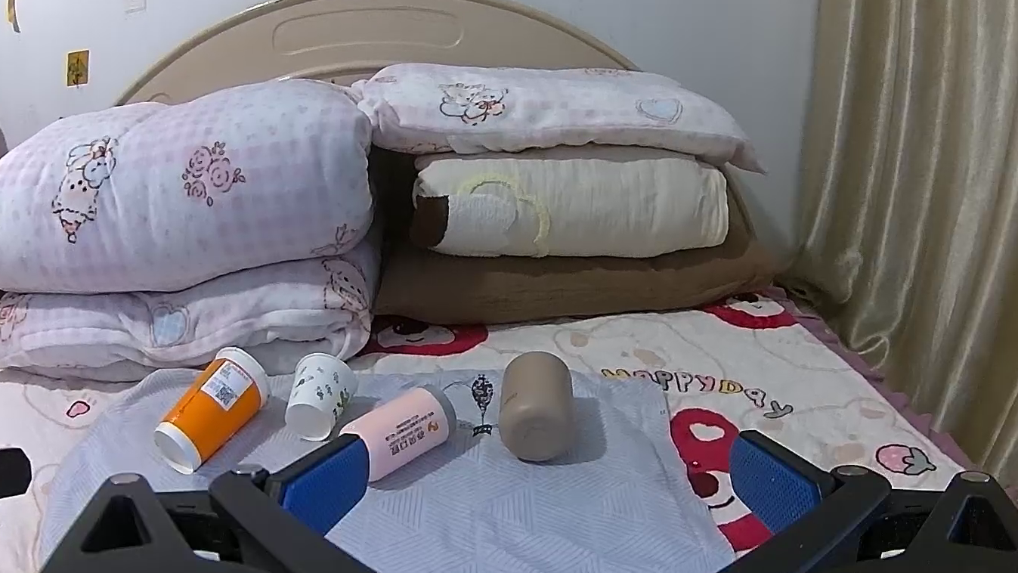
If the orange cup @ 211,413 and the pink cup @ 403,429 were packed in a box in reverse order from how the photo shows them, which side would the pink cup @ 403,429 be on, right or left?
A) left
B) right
A
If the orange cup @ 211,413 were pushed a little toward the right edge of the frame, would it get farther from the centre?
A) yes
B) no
B
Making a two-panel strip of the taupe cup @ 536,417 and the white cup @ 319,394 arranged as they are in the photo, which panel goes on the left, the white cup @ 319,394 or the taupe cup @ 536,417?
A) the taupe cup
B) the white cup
B
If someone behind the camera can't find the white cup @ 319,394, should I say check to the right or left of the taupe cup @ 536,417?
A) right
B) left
B
